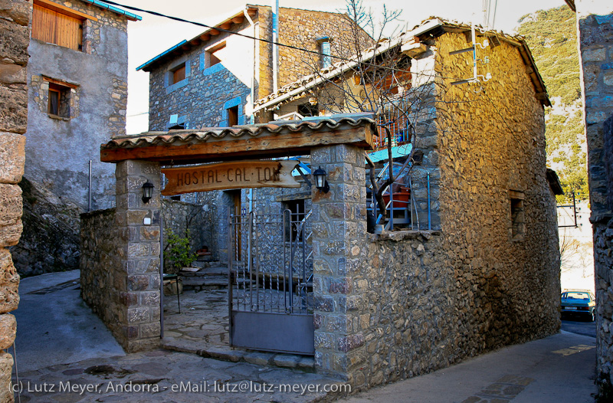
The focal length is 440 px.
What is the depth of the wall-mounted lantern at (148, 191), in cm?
551.6
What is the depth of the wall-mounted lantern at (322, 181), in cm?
466.8
